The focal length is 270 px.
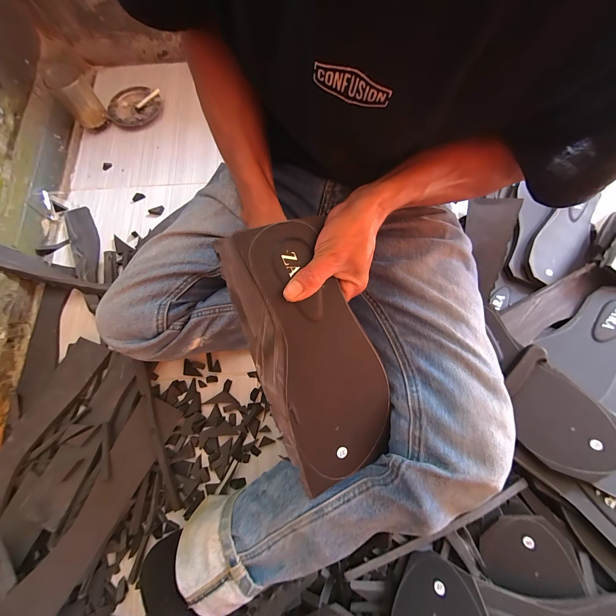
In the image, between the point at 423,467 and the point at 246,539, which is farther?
the point at 246,539

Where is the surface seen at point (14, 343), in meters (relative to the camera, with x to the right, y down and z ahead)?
(-0.494, 0.059, 0.454)

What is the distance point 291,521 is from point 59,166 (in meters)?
0.78

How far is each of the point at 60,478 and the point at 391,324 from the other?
1.587 ft

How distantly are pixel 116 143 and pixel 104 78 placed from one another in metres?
0.23

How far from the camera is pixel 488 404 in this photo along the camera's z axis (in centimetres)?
23.4

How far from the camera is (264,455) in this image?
0.41m

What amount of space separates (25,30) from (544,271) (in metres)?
1.11

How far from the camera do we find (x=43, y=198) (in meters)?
0.51

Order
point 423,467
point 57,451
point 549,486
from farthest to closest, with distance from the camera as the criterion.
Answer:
point 57,451
point 549,486
point 423,467

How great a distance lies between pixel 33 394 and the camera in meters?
0.42

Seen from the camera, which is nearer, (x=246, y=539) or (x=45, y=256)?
(x=246, y=539)

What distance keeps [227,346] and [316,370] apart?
0.651ft

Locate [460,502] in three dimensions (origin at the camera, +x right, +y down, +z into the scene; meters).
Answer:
(0.138, 0.176, 0.244)

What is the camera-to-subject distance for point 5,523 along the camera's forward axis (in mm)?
363

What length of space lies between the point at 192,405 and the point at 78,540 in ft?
0.64

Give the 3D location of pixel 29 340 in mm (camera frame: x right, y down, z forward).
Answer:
(-485, 57, 469)

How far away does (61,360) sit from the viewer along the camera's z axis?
44.1 centimetres

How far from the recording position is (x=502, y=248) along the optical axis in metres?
0.45

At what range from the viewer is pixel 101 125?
59.3cm

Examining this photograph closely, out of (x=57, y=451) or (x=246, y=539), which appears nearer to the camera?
(x=246, y=539)

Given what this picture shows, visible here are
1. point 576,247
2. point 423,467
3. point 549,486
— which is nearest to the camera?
point 423,467

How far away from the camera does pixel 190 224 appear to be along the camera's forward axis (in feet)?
1.20
